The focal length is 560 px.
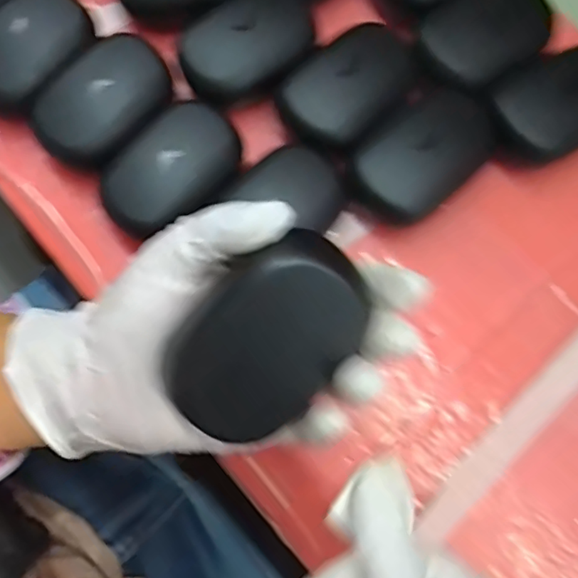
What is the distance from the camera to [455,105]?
314 millimetres

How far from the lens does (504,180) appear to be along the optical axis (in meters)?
0.320

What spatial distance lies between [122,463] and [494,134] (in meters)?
0.321

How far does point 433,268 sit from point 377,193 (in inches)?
2.14

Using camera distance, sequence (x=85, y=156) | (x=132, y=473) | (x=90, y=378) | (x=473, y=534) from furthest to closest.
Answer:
(x=132, y=473), (x=85, y=156), (x=473, y=534), (x=90, y=378)

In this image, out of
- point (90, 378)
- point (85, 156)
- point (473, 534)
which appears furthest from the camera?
point (85, 156)

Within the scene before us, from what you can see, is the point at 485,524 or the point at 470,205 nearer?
the point at 485,524

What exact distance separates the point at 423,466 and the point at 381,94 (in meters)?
0.205

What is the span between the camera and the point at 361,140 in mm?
312

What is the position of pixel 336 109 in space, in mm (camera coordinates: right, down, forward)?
(26, -100, 312)

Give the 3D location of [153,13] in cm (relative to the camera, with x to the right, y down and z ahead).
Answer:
(-8.3, -16.9, 34.5)

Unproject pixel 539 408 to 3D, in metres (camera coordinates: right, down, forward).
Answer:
(0.134, 0.064, 0.301)

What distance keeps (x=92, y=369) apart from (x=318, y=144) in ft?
0.561

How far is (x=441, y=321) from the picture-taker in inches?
12.35

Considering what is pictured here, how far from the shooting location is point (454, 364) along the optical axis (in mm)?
308

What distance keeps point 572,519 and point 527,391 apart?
2.66 inches

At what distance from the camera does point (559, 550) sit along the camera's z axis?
0.287 metres

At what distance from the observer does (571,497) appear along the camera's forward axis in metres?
0.293

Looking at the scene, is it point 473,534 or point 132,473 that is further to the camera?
point 132,473

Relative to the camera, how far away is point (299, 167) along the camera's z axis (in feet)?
0.996

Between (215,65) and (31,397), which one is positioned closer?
(31,397)

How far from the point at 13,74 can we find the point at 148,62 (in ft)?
0.252

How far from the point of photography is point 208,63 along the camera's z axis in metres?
0.317
